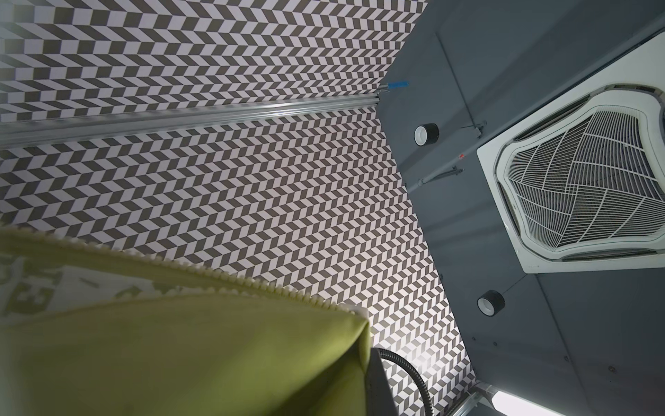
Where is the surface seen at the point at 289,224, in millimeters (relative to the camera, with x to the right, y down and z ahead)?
(-174, 5, 646)

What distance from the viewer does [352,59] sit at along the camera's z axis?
24.68 inches

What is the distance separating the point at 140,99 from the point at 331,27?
1.457 feet

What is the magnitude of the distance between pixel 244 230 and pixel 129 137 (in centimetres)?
31.2

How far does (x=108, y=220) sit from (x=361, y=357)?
669 mm

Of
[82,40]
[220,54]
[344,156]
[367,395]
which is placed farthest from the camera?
[344,156]

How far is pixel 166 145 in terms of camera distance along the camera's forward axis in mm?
557

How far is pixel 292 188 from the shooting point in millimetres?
666

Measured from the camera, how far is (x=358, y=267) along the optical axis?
2.296ft

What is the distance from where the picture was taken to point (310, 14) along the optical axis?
0.466 meters

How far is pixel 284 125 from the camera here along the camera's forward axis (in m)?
0.687

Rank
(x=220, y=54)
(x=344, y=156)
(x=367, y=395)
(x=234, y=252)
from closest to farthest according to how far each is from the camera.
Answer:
(x=367, y=395)
(x=220, y=54)
(x=234, y=252)
(x=344, y=156)

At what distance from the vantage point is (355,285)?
687mm

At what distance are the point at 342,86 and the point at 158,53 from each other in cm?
45.3

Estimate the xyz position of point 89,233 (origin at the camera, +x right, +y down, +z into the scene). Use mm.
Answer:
(-547, 19, 481)

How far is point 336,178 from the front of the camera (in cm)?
72.6

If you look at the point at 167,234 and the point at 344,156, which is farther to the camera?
the point at 344,156

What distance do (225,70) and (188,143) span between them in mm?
193

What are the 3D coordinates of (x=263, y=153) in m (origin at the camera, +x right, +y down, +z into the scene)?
(-0.249, -0.180, 0.649)

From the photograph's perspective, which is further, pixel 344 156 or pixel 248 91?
pixel 344 156

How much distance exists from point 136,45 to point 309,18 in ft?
1.024

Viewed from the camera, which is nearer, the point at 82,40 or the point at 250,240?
the point at 82,40

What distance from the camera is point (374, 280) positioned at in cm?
71.1
